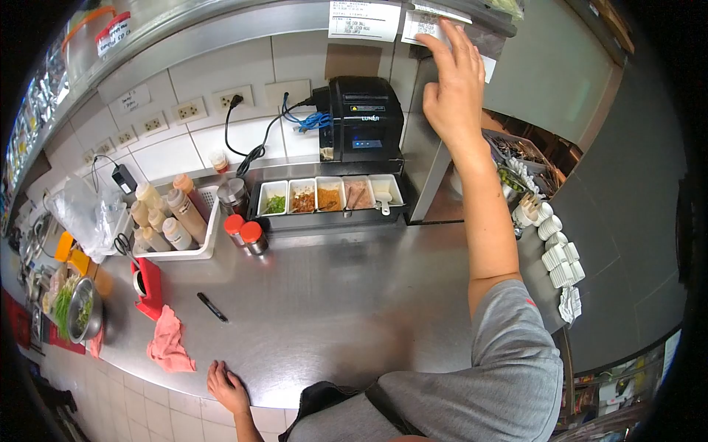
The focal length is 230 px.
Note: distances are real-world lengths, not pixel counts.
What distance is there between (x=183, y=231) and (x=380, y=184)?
2.174 ft

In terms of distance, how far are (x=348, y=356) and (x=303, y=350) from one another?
113 mm

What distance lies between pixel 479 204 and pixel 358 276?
44.2 cm

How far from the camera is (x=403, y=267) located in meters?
0.659

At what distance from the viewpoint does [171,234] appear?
1.668 feet

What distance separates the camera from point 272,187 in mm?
718

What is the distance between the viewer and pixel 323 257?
2.193ft

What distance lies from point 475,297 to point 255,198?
0.642 m

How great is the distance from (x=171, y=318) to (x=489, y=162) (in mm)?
827

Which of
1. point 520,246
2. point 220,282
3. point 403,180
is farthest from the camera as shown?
point 520,246

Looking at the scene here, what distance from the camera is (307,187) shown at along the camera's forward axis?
742mm

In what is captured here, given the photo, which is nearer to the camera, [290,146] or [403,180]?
[290,146]

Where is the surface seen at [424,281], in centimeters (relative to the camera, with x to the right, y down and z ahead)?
(22.8, 15.2, 62.7)

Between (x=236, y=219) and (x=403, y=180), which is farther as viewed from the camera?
(x=403, y=180)

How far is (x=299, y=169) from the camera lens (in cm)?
76.9

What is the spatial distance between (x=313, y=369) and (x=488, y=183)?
539 mm

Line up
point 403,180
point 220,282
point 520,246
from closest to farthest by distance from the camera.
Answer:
point 220,282 < point 403,180 < point 520,246

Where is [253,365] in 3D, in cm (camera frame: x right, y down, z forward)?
(-23.8, 34.6, 47.0)

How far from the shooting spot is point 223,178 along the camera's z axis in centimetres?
69.7

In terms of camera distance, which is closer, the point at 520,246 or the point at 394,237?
the point at 394,237

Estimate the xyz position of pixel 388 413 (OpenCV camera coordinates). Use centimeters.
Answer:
(5.1, 22.5, 20.8)

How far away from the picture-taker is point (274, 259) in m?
0.662

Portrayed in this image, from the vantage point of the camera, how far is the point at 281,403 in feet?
1.349
